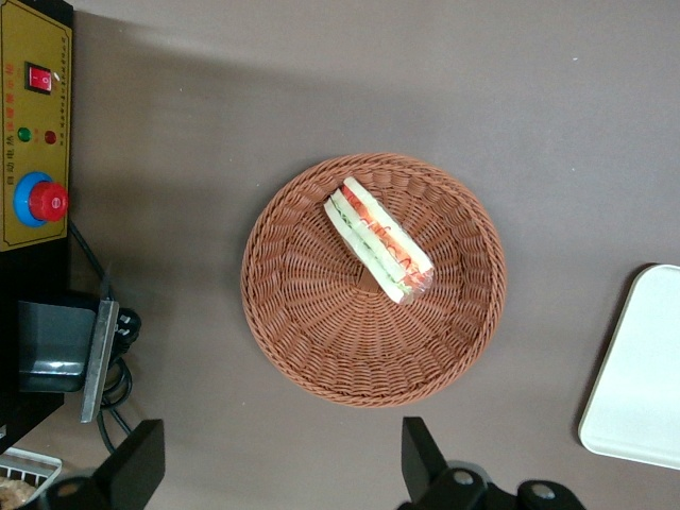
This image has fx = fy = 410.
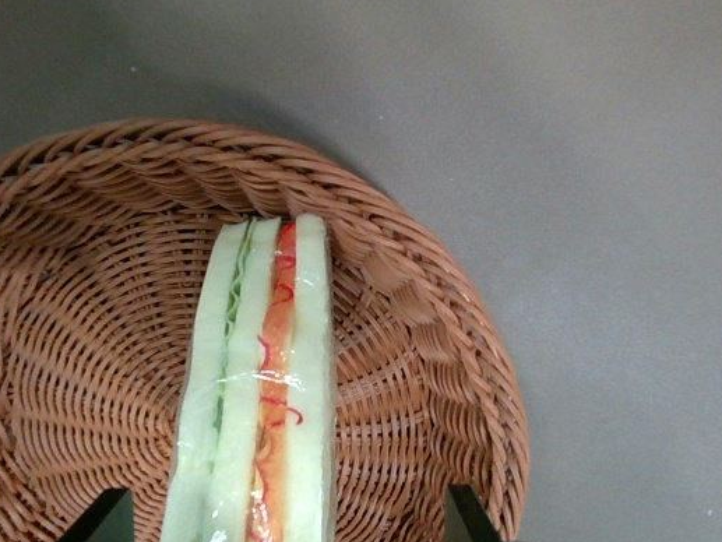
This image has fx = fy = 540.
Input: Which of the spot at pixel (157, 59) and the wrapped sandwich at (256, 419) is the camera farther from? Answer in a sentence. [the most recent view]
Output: Between the spot at pixel (157, 59) and the wrapped sandwich at (256, 419), the greater distance from the camera belongs to the spot at pixel (157, 59).
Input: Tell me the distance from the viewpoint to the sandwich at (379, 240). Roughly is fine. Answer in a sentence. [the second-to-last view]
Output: The sandwich at (379, 240) sits 40 centimetres from the camera.
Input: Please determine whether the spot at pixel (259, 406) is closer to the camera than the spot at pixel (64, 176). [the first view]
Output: No
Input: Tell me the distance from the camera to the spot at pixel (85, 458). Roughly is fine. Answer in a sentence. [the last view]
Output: The distance from the camera to the spot at pixel (85, 458) is 28 centimetres.
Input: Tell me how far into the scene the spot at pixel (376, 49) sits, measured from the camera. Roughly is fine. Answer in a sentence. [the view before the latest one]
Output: Seen from the camera, the spot at pixel (376, 49) lies at a depth of 46 centimetres.
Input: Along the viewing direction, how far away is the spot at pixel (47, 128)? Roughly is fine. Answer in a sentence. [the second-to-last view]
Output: The z-distance from the camera to the spot at pixel (47, 128) is 44 centimetres.
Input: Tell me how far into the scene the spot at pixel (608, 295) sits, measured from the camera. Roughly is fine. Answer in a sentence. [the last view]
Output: The spot at pixel (608, 295) is at a depth of 27 centimetres.
